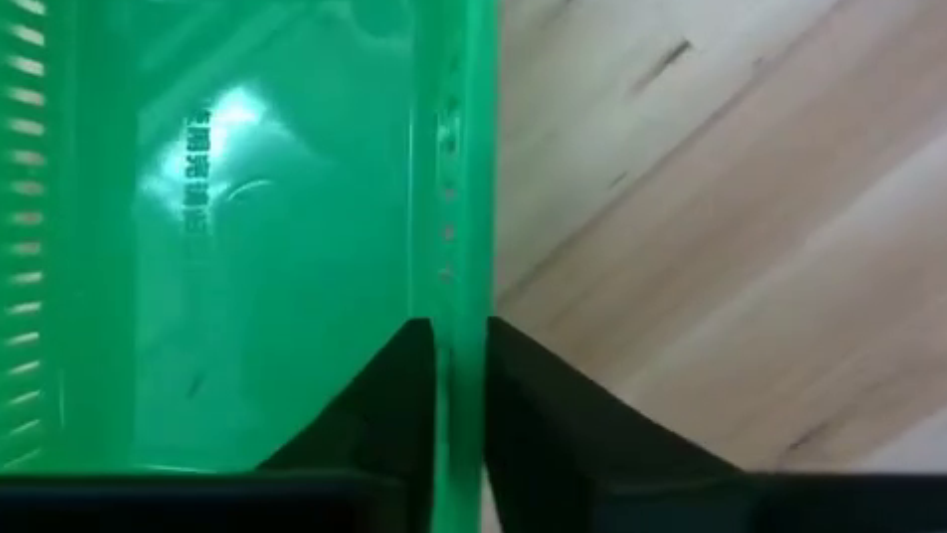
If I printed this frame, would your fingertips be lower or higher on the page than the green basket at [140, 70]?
lower
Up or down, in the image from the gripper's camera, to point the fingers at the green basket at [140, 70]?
up
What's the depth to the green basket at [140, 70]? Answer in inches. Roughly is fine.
7 inches
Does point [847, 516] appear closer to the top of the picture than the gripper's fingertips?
no
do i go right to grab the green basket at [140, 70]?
no
